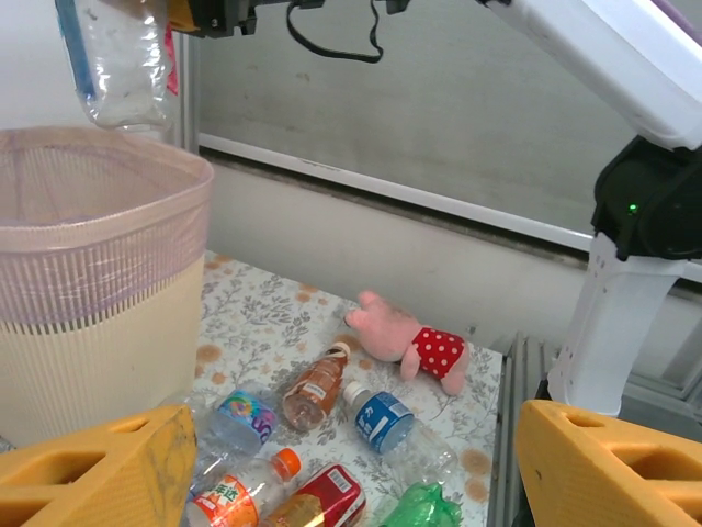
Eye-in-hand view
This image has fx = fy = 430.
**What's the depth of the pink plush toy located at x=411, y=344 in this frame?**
65.8 centimetres

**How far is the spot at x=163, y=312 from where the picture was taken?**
44.6 centimetres

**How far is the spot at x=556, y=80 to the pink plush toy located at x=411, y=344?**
46.5 centimetres

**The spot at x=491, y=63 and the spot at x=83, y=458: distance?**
75.9 centimetres

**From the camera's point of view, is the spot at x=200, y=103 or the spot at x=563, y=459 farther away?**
the spot at x=200, y=103

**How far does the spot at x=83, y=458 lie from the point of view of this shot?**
7.2 centimetres

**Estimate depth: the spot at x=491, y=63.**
68.4 centimetres

